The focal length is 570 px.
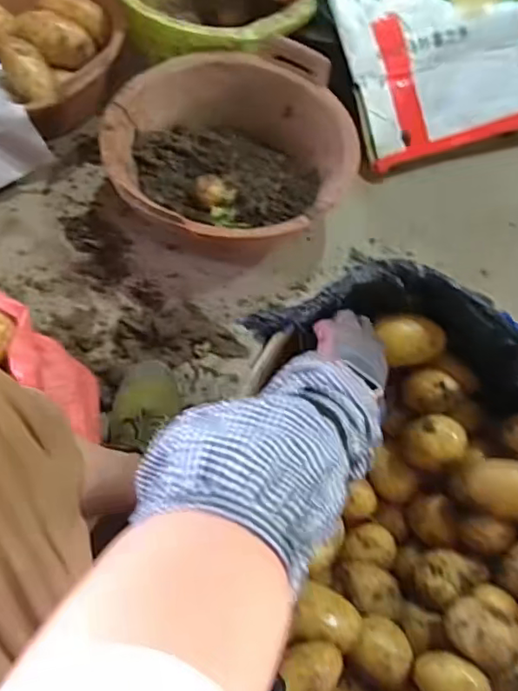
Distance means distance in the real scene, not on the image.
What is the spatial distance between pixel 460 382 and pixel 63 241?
0.635 m

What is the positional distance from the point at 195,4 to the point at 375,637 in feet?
3.878

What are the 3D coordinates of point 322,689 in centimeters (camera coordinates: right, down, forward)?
(5.1, 28.1, 47.1)

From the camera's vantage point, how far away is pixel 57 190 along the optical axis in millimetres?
958

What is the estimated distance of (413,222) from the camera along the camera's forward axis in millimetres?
977

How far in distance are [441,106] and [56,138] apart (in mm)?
701

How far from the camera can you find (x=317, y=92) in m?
0.916

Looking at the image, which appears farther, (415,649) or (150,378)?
(150,378)

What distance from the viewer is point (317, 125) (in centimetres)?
93.4

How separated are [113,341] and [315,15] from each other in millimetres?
698

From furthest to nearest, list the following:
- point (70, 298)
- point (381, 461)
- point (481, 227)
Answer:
1. point (481, 227)
2. point (70, 298)
3. point (381, 461)

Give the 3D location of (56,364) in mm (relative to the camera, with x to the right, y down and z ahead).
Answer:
(-235, 22, 648)

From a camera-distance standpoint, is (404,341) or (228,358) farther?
(228,358)

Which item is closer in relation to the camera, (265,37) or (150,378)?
(150,378)

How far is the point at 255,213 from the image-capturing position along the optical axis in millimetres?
906

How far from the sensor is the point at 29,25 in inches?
37.16

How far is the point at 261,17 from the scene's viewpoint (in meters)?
0.994

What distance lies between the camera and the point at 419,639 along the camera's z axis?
1.978ft

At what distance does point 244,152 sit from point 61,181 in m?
0.321

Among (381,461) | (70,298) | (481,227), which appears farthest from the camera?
(481,227)

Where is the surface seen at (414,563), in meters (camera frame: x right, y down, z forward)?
(0.176, 0.250, 0.670)

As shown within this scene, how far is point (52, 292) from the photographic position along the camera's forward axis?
874 millimetres

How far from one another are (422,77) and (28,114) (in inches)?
26.98
